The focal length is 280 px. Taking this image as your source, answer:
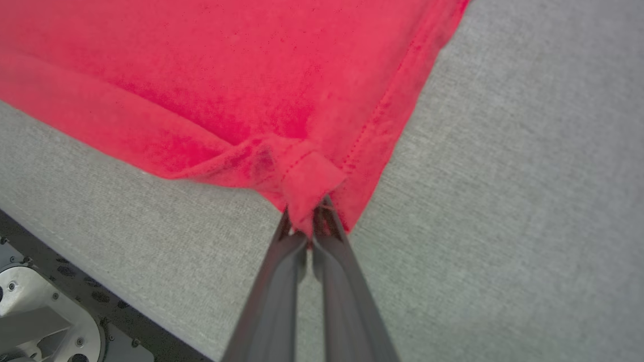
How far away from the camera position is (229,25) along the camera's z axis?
134mm

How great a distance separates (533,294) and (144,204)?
0.189m

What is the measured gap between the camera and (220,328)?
12.7cm

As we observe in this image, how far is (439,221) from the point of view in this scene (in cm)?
13.2

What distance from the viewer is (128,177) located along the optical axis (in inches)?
5.13

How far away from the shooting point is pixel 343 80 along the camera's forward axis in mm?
129

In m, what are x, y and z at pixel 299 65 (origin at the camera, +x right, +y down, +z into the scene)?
(-0.011, -0.055, 0.133)

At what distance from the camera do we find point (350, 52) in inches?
5.18

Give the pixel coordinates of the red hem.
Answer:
(311, 177)

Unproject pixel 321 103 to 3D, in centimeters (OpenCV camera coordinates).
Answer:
(0.0, -3.6, 12.9)

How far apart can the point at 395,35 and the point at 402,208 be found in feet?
0.265

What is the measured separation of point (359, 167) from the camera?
0.130 metres

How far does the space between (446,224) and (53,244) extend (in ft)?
0.639

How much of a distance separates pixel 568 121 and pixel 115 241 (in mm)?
232

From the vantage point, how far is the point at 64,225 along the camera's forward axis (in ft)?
0.423
